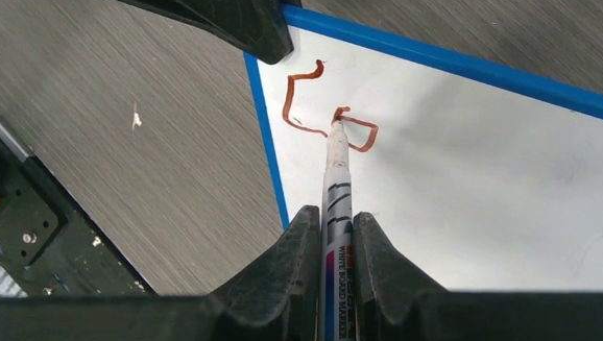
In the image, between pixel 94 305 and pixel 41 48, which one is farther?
pixel 41 48

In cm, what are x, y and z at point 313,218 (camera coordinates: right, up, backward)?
(0.4, -1.4, -13.4)

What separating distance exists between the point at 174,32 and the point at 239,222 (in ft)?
0.530

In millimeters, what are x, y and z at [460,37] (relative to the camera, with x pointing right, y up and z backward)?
(109, 91, -298)

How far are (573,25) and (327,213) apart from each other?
0.238 metres

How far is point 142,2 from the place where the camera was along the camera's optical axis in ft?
0.507

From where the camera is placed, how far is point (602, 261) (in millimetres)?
175

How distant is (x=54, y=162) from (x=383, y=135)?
1.172ft

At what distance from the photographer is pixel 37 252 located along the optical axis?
1.434ft

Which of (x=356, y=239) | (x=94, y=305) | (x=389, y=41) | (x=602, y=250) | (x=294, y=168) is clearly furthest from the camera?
(x=294, y=168)

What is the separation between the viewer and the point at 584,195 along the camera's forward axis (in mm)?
156

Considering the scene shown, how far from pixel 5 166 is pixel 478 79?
443mm

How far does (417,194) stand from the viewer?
201mm

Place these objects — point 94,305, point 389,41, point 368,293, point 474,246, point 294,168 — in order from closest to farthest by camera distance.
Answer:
point 94,305, point 368,293, point 389,41, point 474,246, point 294,168

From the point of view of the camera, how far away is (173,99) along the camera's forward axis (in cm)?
38.0

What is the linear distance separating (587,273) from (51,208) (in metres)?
0.422

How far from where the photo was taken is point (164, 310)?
0.115ft

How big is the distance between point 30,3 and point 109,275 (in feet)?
0.823

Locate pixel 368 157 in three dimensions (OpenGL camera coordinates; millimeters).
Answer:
(30, 5, -194)

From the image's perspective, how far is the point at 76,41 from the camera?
1.334 feet

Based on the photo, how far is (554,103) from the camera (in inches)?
5.18

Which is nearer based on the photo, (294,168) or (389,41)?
(389,41)

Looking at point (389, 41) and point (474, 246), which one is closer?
point (389, 41)
